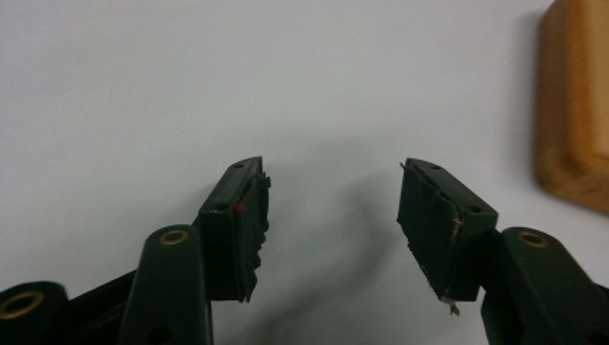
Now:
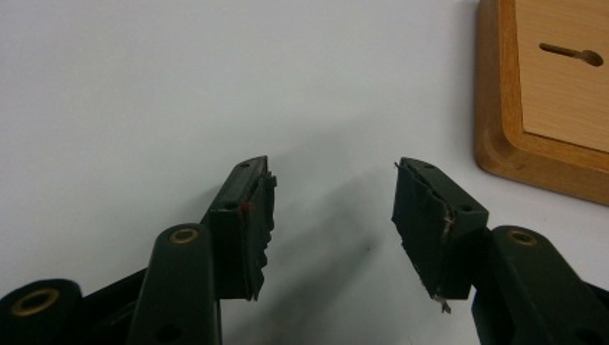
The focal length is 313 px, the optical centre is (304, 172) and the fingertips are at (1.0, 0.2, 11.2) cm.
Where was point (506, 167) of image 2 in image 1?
[573, 190]
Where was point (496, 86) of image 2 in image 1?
[562, 104]
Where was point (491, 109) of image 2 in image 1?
[556, 128]
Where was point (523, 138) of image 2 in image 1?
[594, 161]
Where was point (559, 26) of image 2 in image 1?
out of view
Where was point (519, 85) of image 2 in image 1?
[589, 105]
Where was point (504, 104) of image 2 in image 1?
[572, 123]
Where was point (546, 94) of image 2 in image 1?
out of view
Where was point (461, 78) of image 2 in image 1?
[521, 95]
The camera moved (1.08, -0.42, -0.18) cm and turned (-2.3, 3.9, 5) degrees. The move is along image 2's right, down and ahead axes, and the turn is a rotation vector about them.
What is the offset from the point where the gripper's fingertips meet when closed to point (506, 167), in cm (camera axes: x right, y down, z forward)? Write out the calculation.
Match in image 1: (573, 190)
Lens distortion: small
Without the rotation = (573, 190) rotated by (2.3, -3.9, -5) degrees = (538, 155)
Shift in x = 538 - 506 = 32 px
Pixels from centre = 538 - 304 = 234 px
Depth = (focal length · move right - pixels from centre · move ahead) / shift = (313 · 1.08 - 234 · (-0.18)) / 32 = (338.04 - (-42.12)) / 32 = 380.16 / 32 = 11.9 cm
Right of the camera = (x - centre x) · depth / focal length = (506 - 304) · 11.9 / 313 = 7.7 cm
Down from the camera = (y - centre y) · depth / focal length = (167 - 172) · 11.9 / 313 = -0.2 cm
From the fingertips = (right, down, depth) - fingertips = (7.7, -0.2, 11.9) - (1.0, 0.2, 11.2) = (6.7, -0.4, 0.7) cm
Would closing now pinch that exact spot? no
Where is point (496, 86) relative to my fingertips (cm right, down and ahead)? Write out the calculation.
Match in image 1: (562, 104)
Lens distortion: small
Without the rotation = (562, 104) rotated by (2.3, -3.9, -5) degrees = (524, 74)
Shift in x = 524 - 496 = 28 px
Pixels from centre = 524 - 304 = 220 px
Depth = (focal length · move right - pixels from centre · move ahead) / shift = (313 · 1.08 - 220 · (-0.18)) / 28 = (338.04 - (-39.6)) / 28 = 377.64 / 28 = 13.5 cm
Right of the camera = (x - centre x) · depth / focal length = (496 - 304) · 13.5 / 313 = 8.3 cm
Down from the camera = (y - centre y) · depth / focal length = (86 - 172) · 13.5 / 313 = -3.7 cm
From the fingertips = (right, down, depth) - fingertips = (8.3, -3.7, 13.5) - (1.0, 0.2, 11.2) = (7.3, -3.9, 2.3) cm
Would closing now pinch that exact spot? no
